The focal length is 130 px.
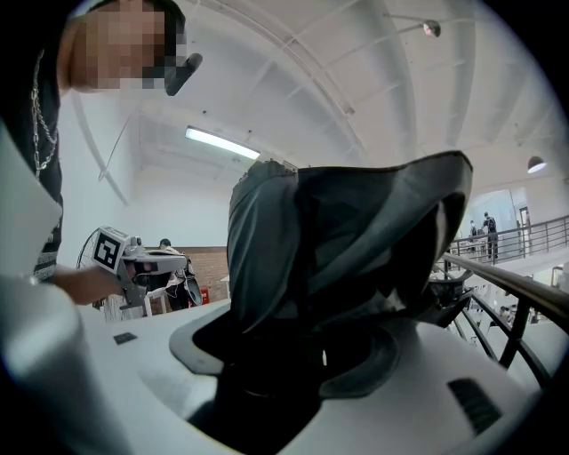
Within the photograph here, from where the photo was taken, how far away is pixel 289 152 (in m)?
2.534

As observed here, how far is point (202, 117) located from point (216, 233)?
207.4cm

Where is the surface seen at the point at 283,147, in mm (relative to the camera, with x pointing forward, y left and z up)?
(2375, 40, 1607)

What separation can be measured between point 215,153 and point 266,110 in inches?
45.35

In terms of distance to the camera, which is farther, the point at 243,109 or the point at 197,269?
the point at 197,269

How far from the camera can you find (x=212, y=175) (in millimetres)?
2463

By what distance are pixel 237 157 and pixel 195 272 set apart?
2.194 metres

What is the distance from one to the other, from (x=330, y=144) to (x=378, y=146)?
1.209m

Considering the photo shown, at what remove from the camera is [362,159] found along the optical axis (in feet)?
9.380

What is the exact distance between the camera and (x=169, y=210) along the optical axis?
1922 millimetres

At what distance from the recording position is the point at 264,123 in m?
1.816

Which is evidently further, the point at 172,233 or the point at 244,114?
the point at 172,233

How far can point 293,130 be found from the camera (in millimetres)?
2030

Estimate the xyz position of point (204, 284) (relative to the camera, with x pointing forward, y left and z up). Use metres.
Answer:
(2.279, 1.577, -1.075)

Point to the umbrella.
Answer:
(347, 239)

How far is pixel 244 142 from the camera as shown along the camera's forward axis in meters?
2.044

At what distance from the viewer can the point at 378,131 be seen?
2.012m

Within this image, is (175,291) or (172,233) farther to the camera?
(172,233)
